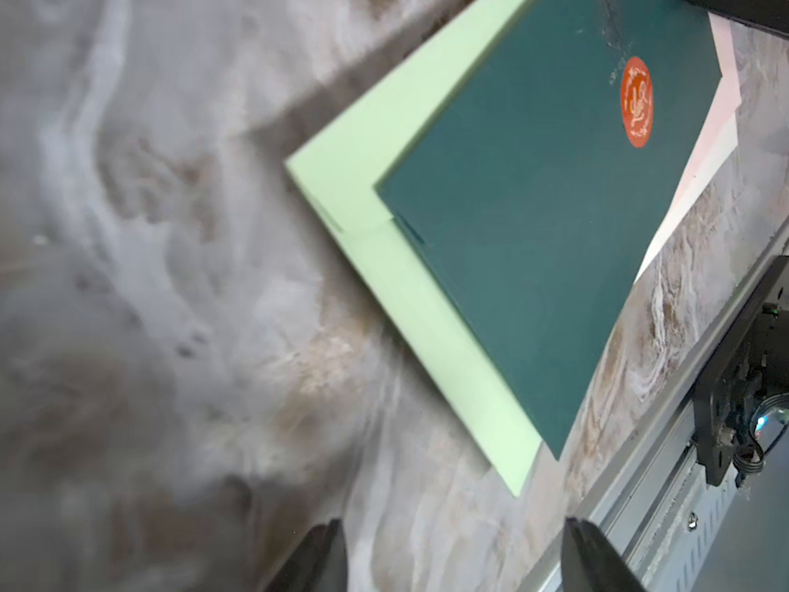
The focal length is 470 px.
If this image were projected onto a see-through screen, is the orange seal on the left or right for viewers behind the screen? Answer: left
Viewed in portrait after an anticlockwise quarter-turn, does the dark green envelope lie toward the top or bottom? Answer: top
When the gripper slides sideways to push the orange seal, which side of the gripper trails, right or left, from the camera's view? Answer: left
